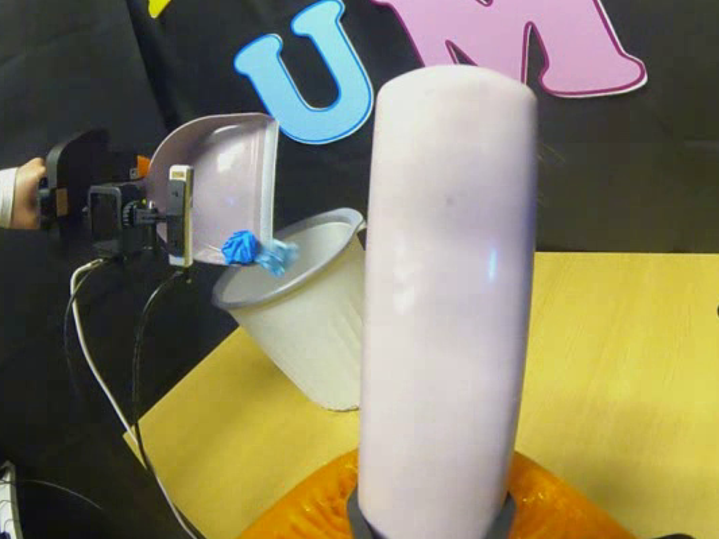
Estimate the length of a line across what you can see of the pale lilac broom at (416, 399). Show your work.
True size ≈ 3.4 cm
Edges: (361, 397), (519, 404)
Apparent size = √((519 − 361)² + (404 − 397)²) = 158 px
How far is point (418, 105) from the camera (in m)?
0.083
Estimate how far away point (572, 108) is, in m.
0.517
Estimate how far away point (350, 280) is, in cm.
44.5
